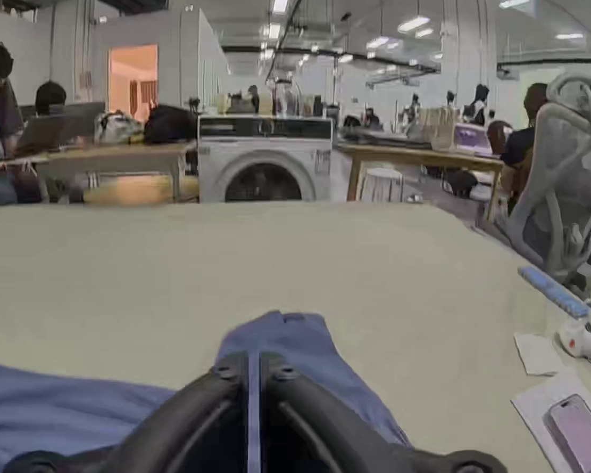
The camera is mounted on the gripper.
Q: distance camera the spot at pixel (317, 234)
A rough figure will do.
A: 30 inches.
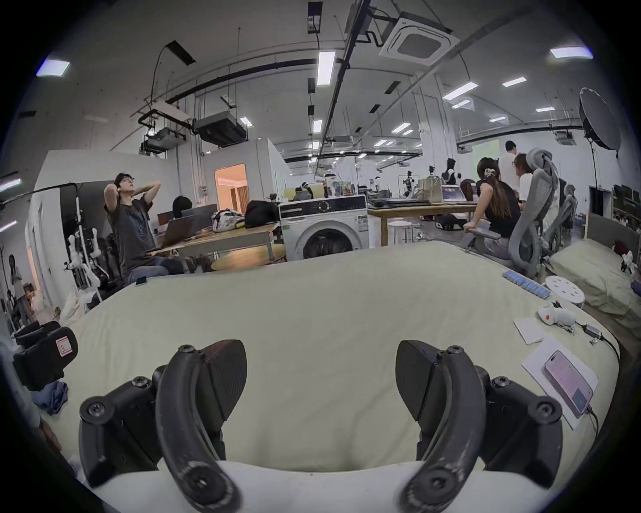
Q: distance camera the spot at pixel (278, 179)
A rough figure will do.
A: 258 inches.
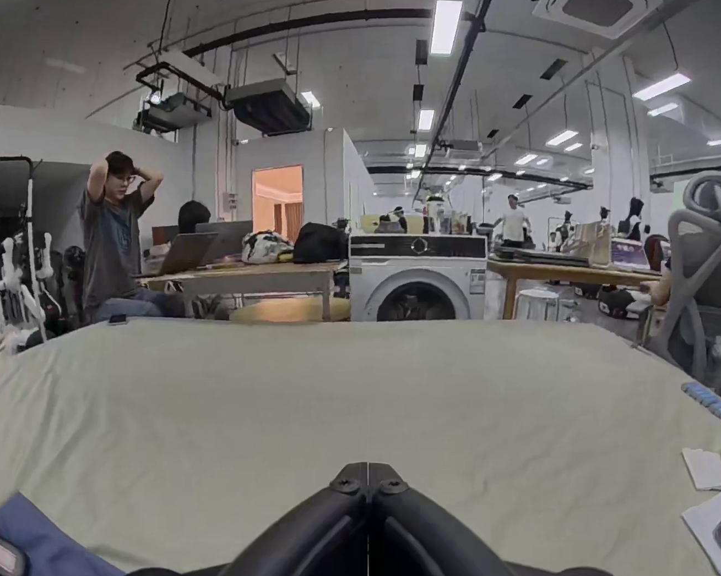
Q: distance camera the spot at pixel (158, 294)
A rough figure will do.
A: 56 inches.
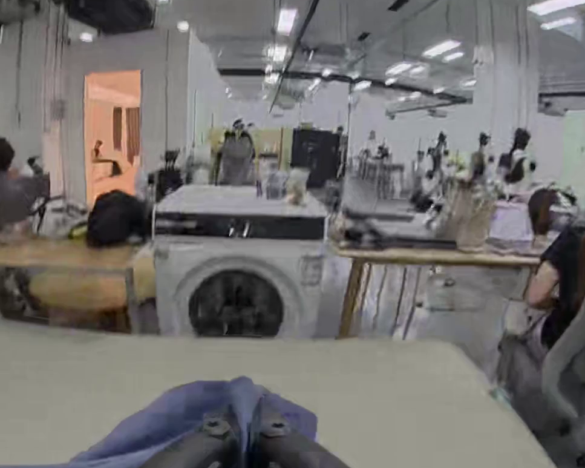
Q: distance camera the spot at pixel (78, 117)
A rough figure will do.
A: 203 inches.
